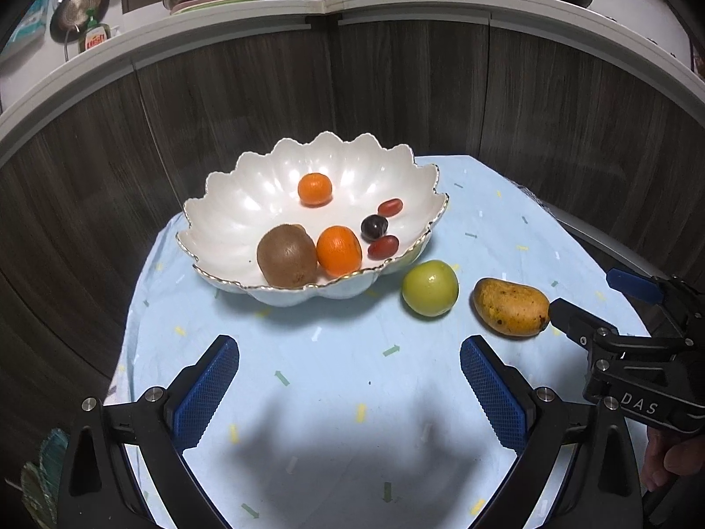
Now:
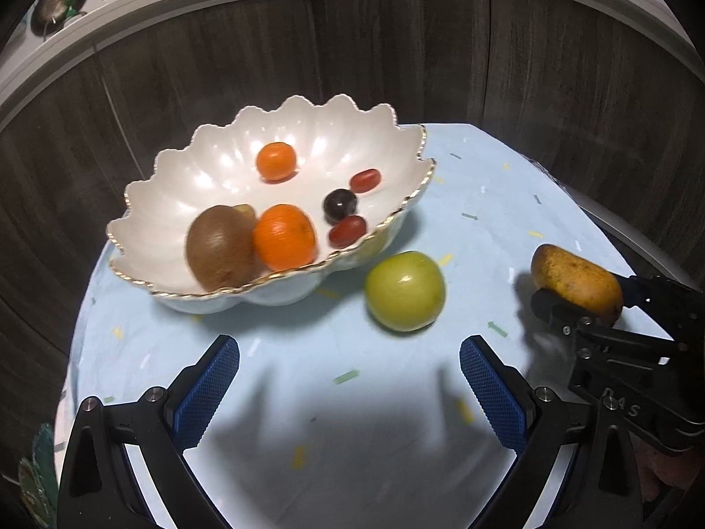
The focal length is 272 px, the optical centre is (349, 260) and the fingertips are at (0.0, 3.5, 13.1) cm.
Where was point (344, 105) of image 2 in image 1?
[369, 143]
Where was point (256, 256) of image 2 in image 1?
[319, 264]
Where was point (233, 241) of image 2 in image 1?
[305, 252]
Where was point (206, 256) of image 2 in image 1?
[286, 262]
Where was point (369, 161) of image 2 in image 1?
[392, 191]
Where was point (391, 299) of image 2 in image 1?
[422, 292]
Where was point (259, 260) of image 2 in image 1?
[320, 267]
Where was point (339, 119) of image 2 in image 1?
[365, 155]
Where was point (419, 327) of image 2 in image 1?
[442, 313]
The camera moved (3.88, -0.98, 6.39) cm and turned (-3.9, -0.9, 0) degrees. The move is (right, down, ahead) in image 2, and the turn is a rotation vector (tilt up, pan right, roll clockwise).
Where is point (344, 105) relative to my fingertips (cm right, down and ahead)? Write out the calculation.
In image 1: (369, 143)
Lens distortion: too large to triangulate
Depth ≈ 26.9 cm
Right of the camera ≈ -0.5 cm
Down from the camera ≈ -17.4 cm
From the fingertips = (right, down, depth) − fingertips = (-0.5, -17.4, 26.9) − (0.0, 3.5, 13.1) = (-0.5, -20.9, 13.8) cm
Would closing now pinch that exact spot? no
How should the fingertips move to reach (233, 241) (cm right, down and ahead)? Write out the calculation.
In image 1: (305, 252)
Lens distortion: too large to triangulate
Depth ≈ 15.5 cm
Right of the camera ≈ -7.1 cm
Down from the camera ≈ -1.2 cm
From the fingertips = (right, down, depth) − fingertips = (-7.1, -1.2, 15.5) − (0.0, 3.5, 13.1) = (-7.1, -4.7, 2.4) cm
Would closing now pinch that exact spot? no
